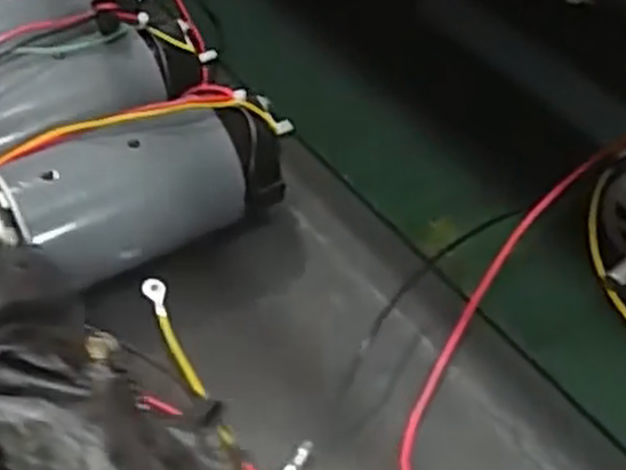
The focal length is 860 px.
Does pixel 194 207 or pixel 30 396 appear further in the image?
pixel 194 207

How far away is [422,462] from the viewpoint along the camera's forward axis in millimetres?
443

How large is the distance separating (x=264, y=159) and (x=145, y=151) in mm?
83

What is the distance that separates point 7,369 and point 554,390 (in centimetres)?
30.2

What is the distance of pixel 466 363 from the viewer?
0.484 m

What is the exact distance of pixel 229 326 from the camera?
482mm

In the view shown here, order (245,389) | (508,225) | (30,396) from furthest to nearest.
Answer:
(508,225)
(245,389)
(30,396)

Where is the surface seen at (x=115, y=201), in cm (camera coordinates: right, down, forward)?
(-10.9, -1.8, 46.6)

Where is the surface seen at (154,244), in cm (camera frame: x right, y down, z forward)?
(-9.0, 0.5, 48.3)

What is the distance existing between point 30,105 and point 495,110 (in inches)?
13.44

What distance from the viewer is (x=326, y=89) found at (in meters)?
0.633

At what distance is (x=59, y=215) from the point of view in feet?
1.504

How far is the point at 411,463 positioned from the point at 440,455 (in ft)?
0.051

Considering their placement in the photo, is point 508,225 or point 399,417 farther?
point 508,225

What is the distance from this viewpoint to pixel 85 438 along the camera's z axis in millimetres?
297

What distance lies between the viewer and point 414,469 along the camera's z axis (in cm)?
44.0

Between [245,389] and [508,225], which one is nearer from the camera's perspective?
[245,389]

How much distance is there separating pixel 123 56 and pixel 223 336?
0.183 metres

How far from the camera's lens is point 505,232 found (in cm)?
51.7

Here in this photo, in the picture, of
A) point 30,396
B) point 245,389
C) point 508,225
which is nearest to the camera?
point 30,396

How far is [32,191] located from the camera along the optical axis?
0.446 meters

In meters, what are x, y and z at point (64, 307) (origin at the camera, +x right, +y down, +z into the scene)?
(-0.099, 0.028, 0.338)

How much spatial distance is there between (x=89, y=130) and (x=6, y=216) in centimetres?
6.4
